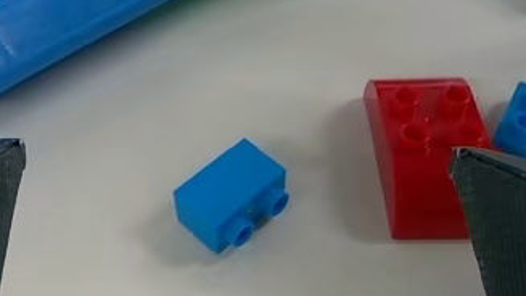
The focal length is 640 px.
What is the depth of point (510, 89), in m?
0.231
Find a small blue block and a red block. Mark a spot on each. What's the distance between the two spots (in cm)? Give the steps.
Small blue block: at (237, 193), depth ≈ 19.3 cm
Red block: at (423, 118), depth ≈ 20.6 cm
Offset in the image plane ≈ 6.6 cm
Depth offset = 20.6 − 19.3 = 1.3 cm
Distance = √(offset in the image plane² + depth offset²) = √(6.6² + 1.3²) = 6.7 cm
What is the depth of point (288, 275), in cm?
18.5
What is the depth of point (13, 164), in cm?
9.9
